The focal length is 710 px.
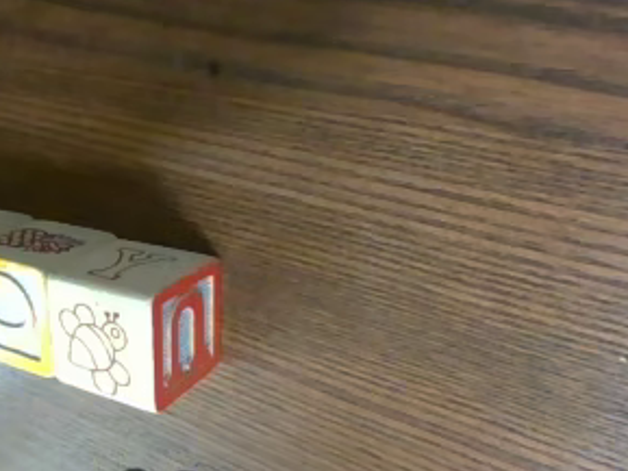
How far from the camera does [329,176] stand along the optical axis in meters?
0.16

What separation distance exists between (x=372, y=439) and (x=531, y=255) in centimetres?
5.8

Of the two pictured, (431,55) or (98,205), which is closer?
(431,55)

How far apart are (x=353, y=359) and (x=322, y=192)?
0.04 metres

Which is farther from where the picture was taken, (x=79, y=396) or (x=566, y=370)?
(x=79, y=396)

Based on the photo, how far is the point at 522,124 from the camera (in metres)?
0.14

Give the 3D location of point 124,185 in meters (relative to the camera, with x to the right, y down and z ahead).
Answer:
(-0.050, -0.013, 0.181)

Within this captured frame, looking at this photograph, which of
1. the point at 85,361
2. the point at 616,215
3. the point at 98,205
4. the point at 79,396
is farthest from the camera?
the point at 79,396

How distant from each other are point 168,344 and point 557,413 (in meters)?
0.08

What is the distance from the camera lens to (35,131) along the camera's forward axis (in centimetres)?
18.8

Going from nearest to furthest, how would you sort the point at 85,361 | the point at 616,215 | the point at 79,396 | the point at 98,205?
the point at 616,215 < the point at 85,361 < the point at 98,205 < the point at 79,396

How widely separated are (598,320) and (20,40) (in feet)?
0.50

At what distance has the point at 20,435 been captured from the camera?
225 millimetres

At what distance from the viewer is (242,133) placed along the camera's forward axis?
165 mm

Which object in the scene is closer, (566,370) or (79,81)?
(566,370)

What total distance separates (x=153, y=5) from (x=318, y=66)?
0.04 meters

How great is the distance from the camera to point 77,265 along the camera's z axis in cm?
16.4

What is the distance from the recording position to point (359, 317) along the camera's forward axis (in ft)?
0.55

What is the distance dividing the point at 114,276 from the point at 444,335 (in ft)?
0.24

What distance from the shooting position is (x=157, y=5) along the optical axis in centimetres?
16.4

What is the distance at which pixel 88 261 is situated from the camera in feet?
0.55

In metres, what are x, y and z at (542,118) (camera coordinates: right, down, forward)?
(0.041, -0.022, 0.142)

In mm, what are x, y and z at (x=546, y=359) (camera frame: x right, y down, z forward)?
(45, 25, 153)
